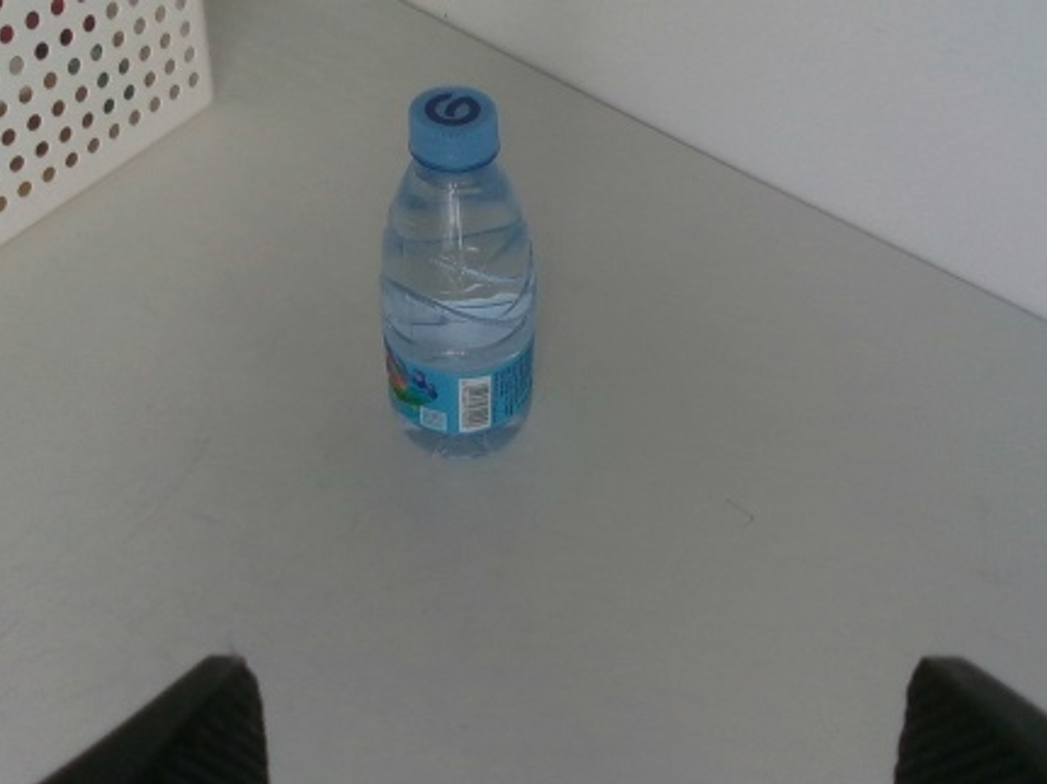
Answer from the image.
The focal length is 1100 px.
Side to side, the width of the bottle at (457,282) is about 5.8 cm.
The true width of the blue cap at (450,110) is 3.0 cm.
